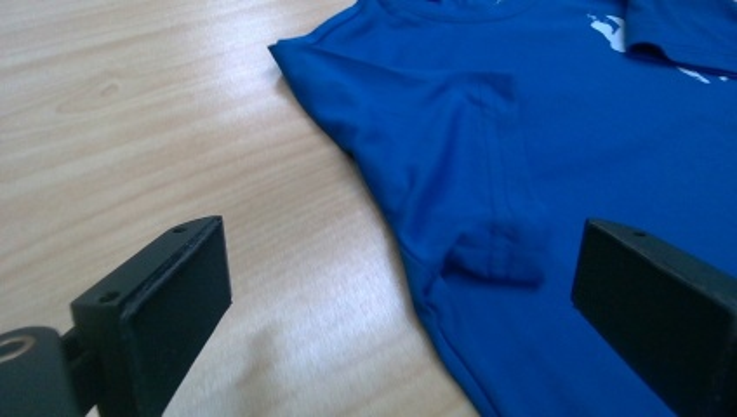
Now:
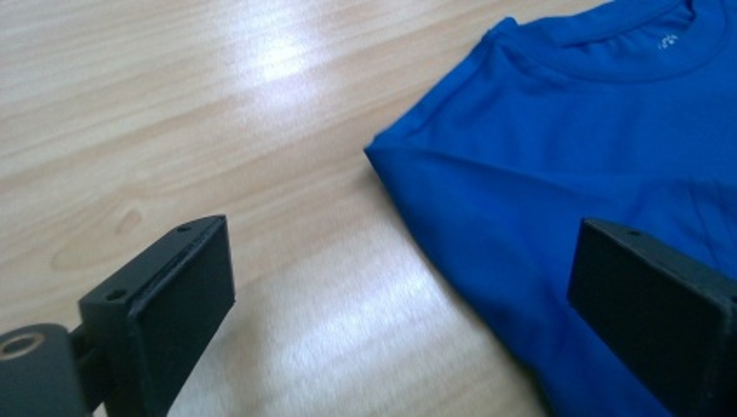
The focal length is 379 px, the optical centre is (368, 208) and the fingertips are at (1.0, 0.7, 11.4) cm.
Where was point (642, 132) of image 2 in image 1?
[462, 51]
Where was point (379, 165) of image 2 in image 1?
[279, 57]
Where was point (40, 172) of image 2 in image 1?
[46, 62]
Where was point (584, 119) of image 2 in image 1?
[427, 42]
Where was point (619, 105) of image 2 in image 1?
[452, 35]
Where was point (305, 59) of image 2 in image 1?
[243, 3]
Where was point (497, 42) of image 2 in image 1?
out of view
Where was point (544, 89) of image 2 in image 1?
[404, 24]
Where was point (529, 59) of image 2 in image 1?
[393, 5]
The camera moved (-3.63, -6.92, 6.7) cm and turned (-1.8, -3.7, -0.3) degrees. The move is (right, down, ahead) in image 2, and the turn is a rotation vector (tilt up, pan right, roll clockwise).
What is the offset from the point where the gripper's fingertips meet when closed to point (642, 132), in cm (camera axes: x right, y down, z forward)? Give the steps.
In image 1: (462, 51)
Lens distortion: small
Without the rotation = (462, 51) rotated by (1.8, 3.7, 0.3) degrees = (491, 34)
Parallax in x = 491 - 642 = -151 px
Pixels from centre = 491 - 368 = 123 px
Depth = (focal length · move right - pixels from centre · move ahead) / parallax = (379 · (-3.63) - 123 · 6.7) / (-151) = (-1375.77 - 824.1) / (-151) = -2199.87 / (-151) = 14.6 cm
Right of the camera ≈ 10.7 cm
Down from the camera ≈ -3.0 cm
Offset = (right, down, depth) - fingertips = (10.7, -3.0, 14.6) - (1.0, 0.7, 11.4) = (9.7, -3.7, 3.2) cm
Between the fingers? no
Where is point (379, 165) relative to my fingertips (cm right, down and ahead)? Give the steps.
In image 1: (279, 57)
Lens distortion: small
Without the rotation = (279, 57) rotated by (1.8, 3.7, 0.3) degrees = (304, 45)
Parallax in y = 45 - 165 = -120 px
Pixels from centre = 45 - 208 = -163 px
Depth = (focal length · move down - pixels from centre · move ahead) / parallax = (379 · (-6.92) - (-163) · 6.7) / (-120) = (-2622.68 - (-1092.1)) / (-120) = -1530.58 / (-120) = 12.8 cm
Right of the camera = (x - centre x) · depth / focal length = (379 - 368) · 12.8 / 379 = 0.4 cm
Down from the camera = (y - centre y) · depth / focal length = (165 - 208) · 12.8 / 379 = -1.5 cm
Offset = (right, down, depth) - fingertips = (0.4, -1.5, 12.8) - (1.0, 0.7, 11.4) = (-0.6, -2.2, 1.4) cm
Between the fingers? no
